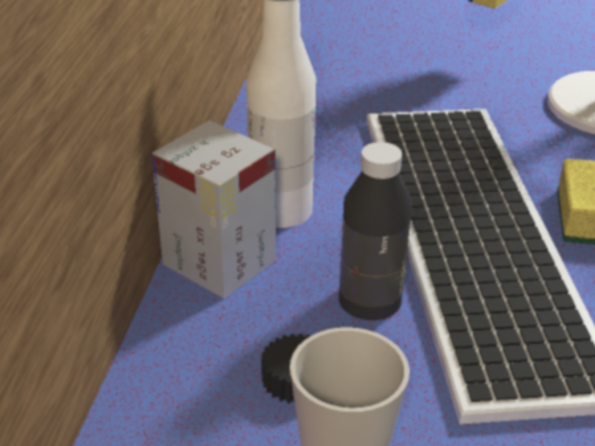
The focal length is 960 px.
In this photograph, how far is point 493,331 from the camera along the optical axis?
76.8cm

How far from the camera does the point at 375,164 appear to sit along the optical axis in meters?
0.722

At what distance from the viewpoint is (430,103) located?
1.090 meters

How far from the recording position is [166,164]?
779mm

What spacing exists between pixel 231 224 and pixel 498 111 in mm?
423

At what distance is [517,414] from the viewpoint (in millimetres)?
704

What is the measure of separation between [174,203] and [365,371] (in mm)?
244

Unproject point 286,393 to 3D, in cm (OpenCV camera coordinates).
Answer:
(-0.8, 12.8, 71.6)

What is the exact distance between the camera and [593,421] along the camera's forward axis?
0.710 meters

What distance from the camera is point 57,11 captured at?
1.907ft

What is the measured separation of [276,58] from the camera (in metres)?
0.810

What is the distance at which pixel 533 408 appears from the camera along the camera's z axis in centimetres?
70.3

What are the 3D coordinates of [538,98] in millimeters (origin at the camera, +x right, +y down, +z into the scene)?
(272, -140, 1103)

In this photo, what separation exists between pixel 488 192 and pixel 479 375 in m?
0.248

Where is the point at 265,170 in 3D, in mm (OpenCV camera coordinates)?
(-26, -43, 791)
